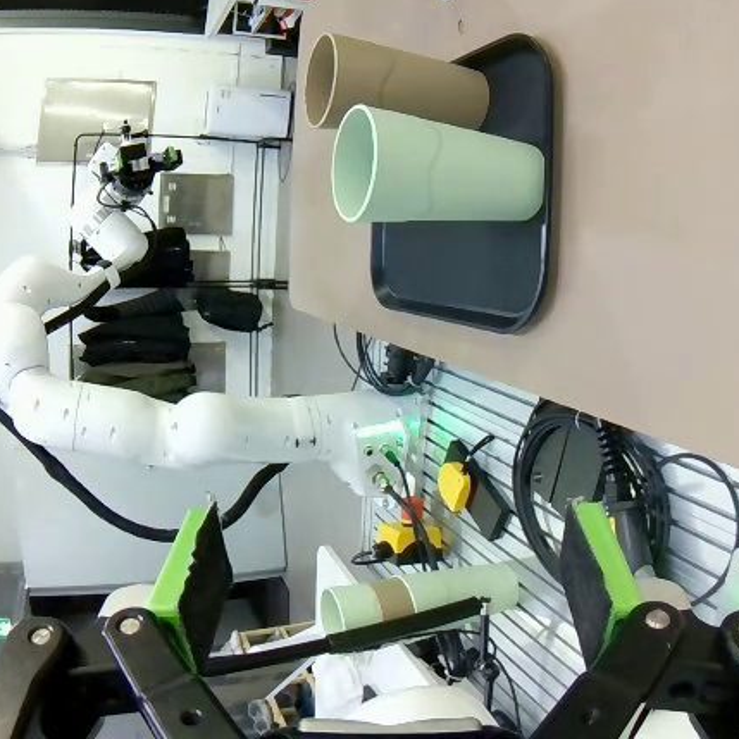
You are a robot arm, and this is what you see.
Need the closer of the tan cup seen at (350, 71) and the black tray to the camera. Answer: The tan cup.
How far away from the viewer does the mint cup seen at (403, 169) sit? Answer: ~16.5 in.
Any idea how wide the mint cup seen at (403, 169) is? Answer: ~2.8 in.
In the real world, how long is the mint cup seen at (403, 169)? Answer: ~6.6 in.
